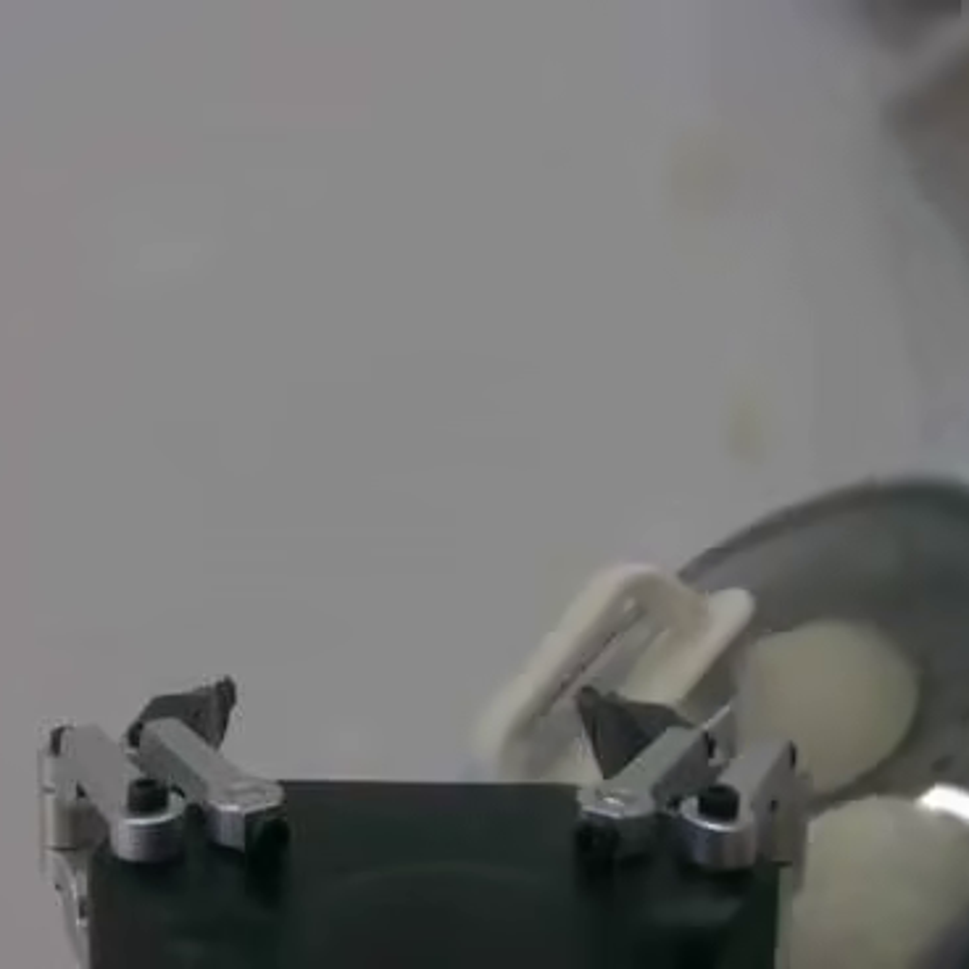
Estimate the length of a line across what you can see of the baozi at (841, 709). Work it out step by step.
Real size: about 7.7 cm
Opposite edges: (757, 643), (893, 750)
Size in pixels = sqrt((893 - 757)^2 + (750 - 643)^2) = 173 px
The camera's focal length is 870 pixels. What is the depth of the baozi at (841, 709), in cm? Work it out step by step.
Distance from the camera = focal length * real size / size in pixels = 870 * 7.7 / 173 = 38.7 cm
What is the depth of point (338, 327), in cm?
68.1
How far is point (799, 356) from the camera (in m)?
0.774
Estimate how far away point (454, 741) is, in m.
0.664
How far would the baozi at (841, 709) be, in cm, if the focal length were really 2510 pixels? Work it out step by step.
Distance from the camera = focal length * real size / size in pixels = 2510 * 7.7 / 173 = 111.7 cm
